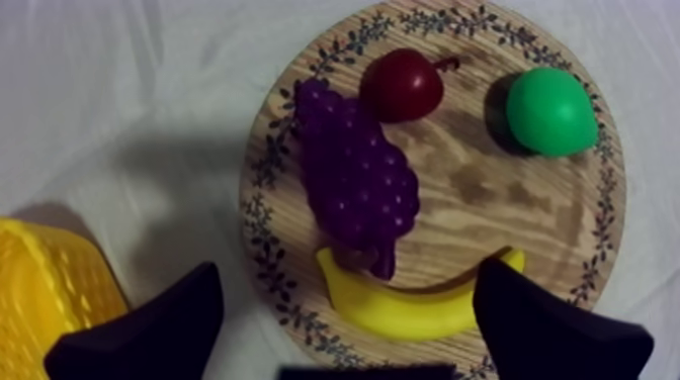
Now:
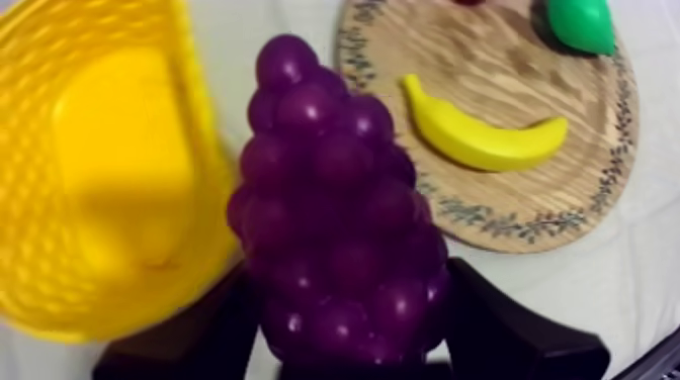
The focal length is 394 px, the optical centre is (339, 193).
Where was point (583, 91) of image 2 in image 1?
[553, 197]
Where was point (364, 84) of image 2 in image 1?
[275, 265]
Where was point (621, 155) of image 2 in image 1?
[597, 265]
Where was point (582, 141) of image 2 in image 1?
[549, 262]
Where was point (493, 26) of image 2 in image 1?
[433, 145]
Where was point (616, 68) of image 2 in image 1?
[600, 154]
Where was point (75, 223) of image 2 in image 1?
out of view
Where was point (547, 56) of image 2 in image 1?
[507, 164]
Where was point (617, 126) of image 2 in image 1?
[595, 232]
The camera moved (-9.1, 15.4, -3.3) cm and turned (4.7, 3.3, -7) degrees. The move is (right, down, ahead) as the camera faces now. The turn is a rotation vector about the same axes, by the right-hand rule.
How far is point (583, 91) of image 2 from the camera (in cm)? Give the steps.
Same point in image 1: (553, 197)
Lens distortion: too large to triangulate
Depth ≈ 33.6 cm
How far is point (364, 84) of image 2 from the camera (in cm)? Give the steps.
Same point in image 1: (275, 265)
Lens distortion: small
Without the rotation = (275, 265) rotated by (-4.7, -3.3, 7) degrees = (240, 290)
Disparity in y = 290 - 84 = 206 px
Pixels from centre = 290 - 193 = 97 px
Depth = (focal length * move down - pixels from centre * move ahead) / disparity = (394 * 15.4 - 97 * (-3.3)) / 206 = (6067.6 - (-320.1)) / 206 = 6387.7 / 206 = 31.0 cm
